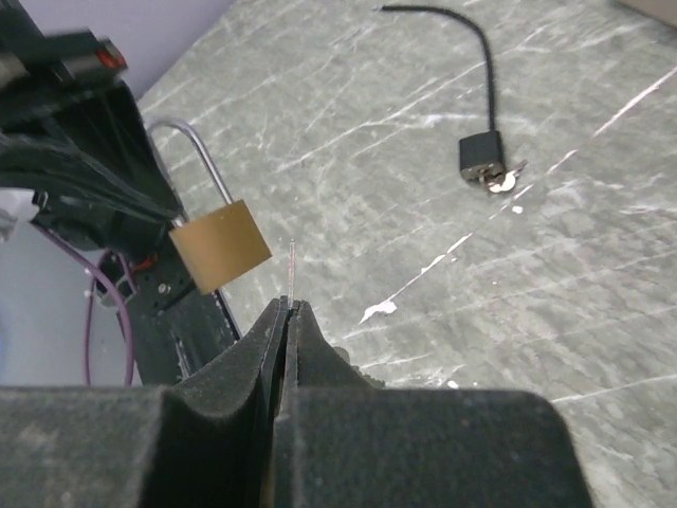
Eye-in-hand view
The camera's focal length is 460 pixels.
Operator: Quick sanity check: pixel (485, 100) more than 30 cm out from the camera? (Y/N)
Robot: Y
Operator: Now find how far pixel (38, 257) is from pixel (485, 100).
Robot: ~62.7 cm
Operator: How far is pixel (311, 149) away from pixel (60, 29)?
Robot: ~40.8 cm
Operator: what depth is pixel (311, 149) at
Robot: ~47.9 cm
